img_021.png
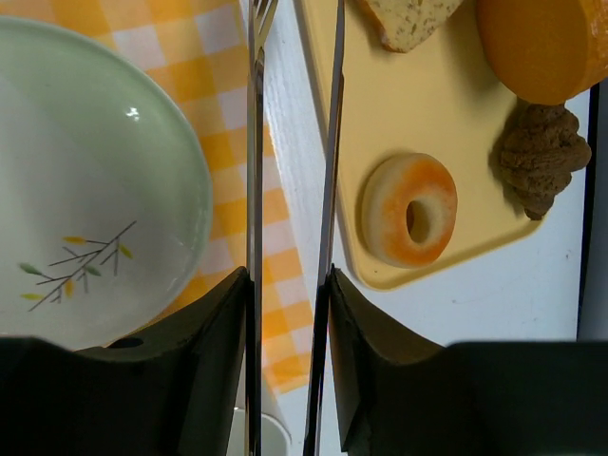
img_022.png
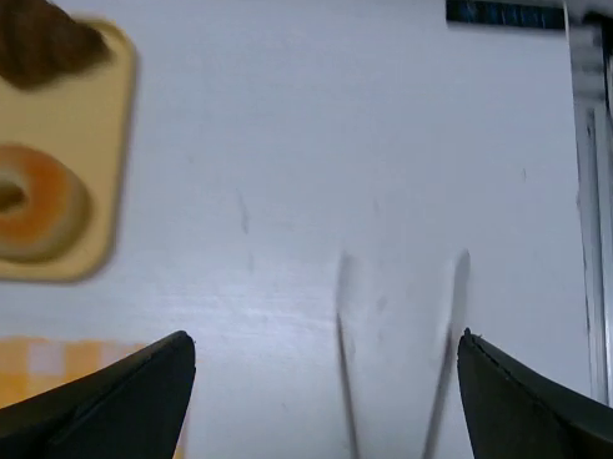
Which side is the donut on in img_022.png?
left

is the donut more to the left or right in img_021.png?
right

